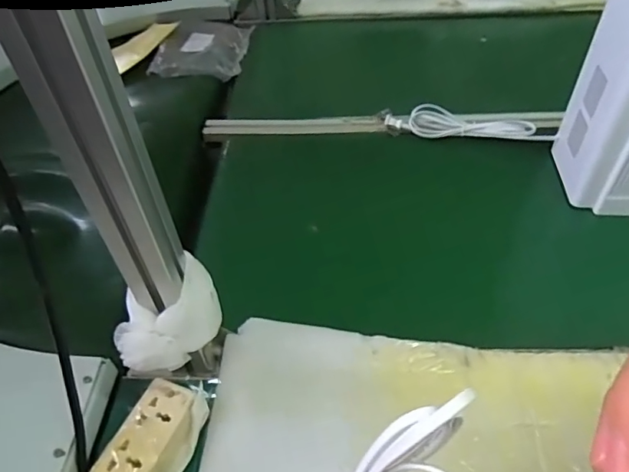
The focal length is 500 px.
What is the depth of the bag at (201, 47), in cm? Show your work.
Opposite edges: (147, 73), (254, 26)
Physical span ≈ 24.4 cm
Span in pixels = sqrt((254 - 147)^2 + (73 - 26)^2) = 117 px
Depth = focal length * physical span / span in pixels = 500 * 24.4 / 117 = 104.3 cm
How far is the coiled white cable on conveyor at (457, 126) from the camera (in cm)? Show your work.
Opposite edges: (377, 115), (554, 127)
Physical span ≈ 28.0 cm
Span in pixels = sqrt((554 - 377)^2 + (127 - 115)^2) = 177 px
Depth = focal length * physical span / span in pixels = 500 * 28.0 / 177 = 79.1 cm
